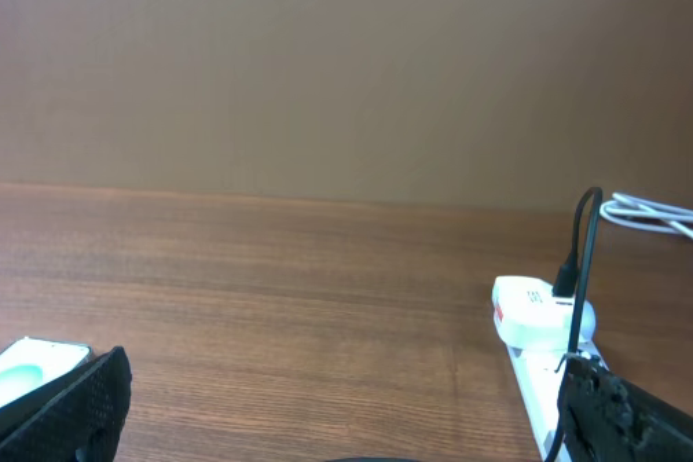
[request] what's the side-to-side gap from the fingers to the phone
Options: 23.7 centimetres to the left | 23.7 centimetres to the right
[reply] 23.7 centimetres to the left
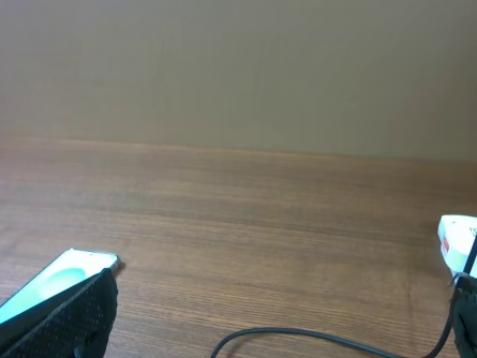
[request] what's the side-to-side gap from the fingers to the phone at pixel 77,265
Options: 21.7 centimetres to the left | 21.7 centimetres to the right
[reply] 21.7 centimetres to the left
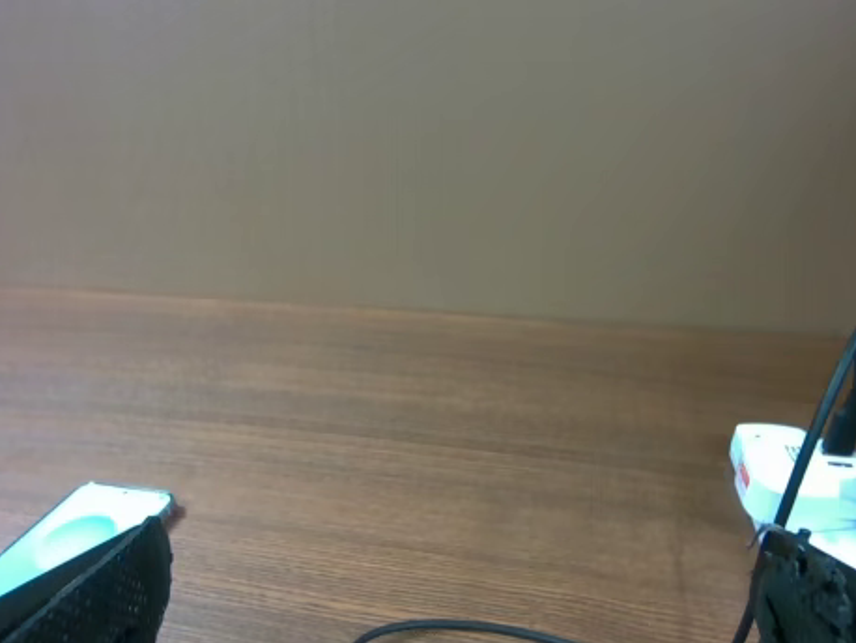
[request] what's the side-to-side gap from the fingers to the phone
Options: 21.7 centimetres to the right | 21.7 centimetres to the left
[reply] 21.7 centimetres to the left
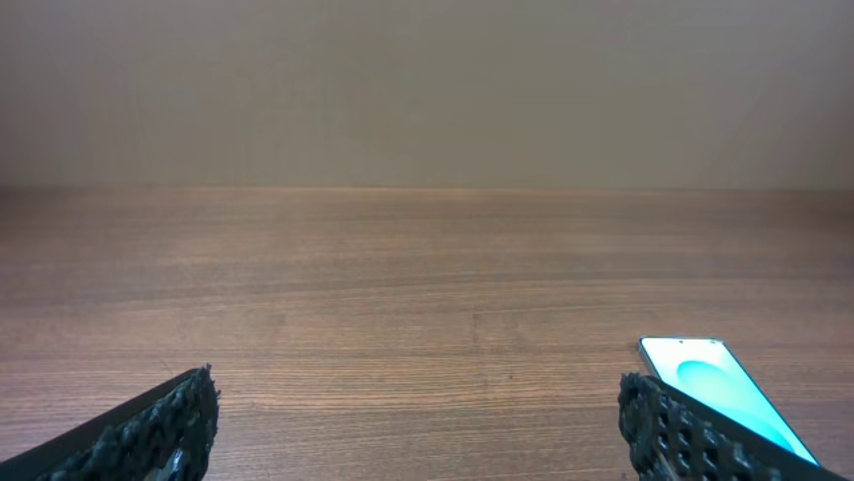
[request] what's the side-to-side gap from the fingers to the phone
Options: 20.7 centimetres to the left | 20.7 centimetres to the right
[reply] 20.7 centimetres to the right
